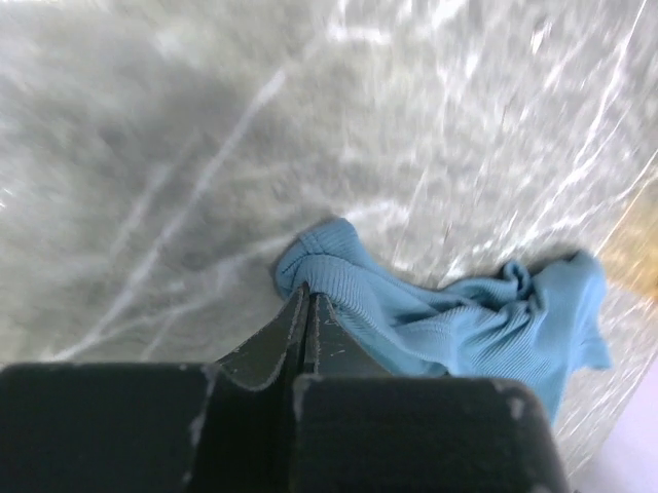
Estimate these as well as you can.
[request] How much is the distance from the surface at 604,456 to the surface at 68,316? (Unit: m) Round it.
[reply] Around 0.81 m, point to point.
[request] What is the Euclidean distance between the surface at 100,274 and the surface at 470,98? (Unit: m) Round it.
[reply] Straight line: 0.17 m.
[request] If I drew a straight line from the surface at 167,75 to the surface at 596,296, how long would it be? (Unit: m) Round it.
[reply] It's about 0.33 m.
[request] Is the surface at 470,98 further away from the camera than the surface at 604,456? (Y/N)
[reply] N
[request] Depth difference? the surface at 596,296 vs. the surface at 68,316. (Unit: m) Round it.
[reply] By about 0.18 m.
